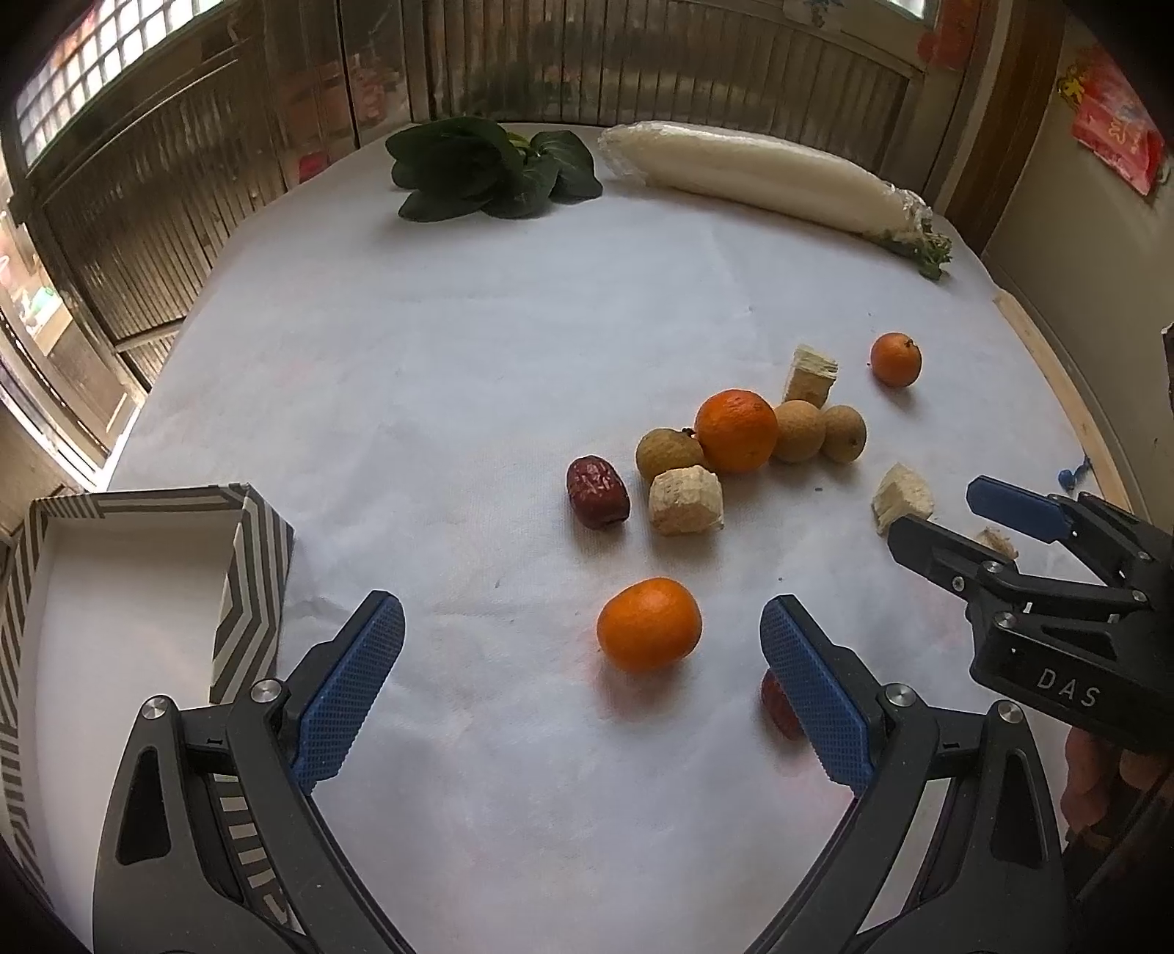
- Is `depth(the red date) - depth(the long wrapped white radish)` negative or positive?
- Negative.
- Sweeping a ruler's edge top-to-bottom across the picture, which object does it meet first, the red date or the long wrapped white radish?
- The long wrapped white radish.
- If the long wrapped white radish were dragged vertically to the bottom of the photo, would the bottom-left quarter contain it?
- No.
